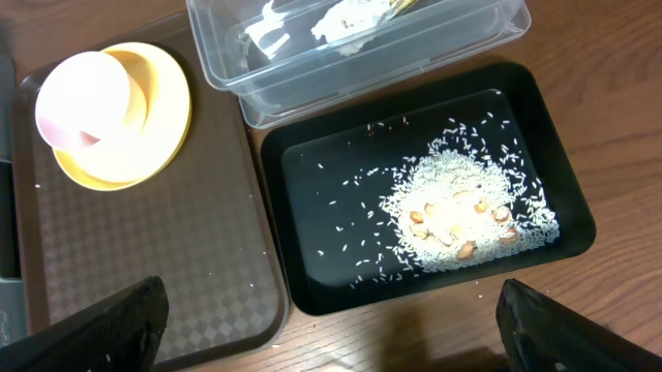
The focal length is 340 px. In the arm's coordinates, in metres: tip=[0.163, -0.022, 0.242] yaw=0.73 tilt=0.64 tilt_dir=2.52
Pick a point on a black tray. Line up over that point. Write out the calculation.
Black tray: at (494, 89)
Going straight down, the gripper lands at: (369, 268)
Error right in the image ≈ 0.132 m
Error up in the image ≈ 0.179 m
Image right, in the arm's axes = (cos(yaw), sin(yaw)) = (cos(0.73), sin(0.73)) = (0.745, 0.667)
Image up, in the arm's axes = (-sin(yaw), cos(yaw)) = (-0.667, 0.745)
Move = error right · image right + error up · image up = 0.132 · (0.745, 0.667) + 0.179 · (-0.667, 0.745) = (-0.021, 0.221) m
New position = tip + move = (0.163, -0.022) + (-0.021, 0.221) = (0.142, 0.199) m
Distance to move = √((-0.021)² + 0.221²) = 0.222 m
Lined up before moving (within 0.02 m)? 0.222 ≥ 0.02, so no
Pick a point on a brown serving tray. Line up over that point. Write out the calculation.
Brown serving tray: at (178, 228)
Going straight down, the gripper lands at: (369, 268)
Error right in the image ≈ -0.212 m
Error up in the image ≈ 0.041 m
Image right, in the arm's axes = (cos(yaw), sin(yaw)) = (cos(0.73), sin(0.73)) = (0.745, 0.667)
Image up, in the arm's axes = (-sin(yaw), cos(yaw)) = (-0.667, 0.745)
Move = error right · image right + error up · image up = -0.212 · (0.745, 0.667) + 0.041 · (-0.667, 0.745) = (-0.185, -0.111) m
New position = tip + move = (0.163, -0.022) + (-0.185, -0.111) = (-0.022, -0.133) m
Distance to move = √((-0.185)² + (-0.111)²) = 0.216 m
Lined up before moving (within 0.02 m)? 0.216 ≥ 0.02, so no
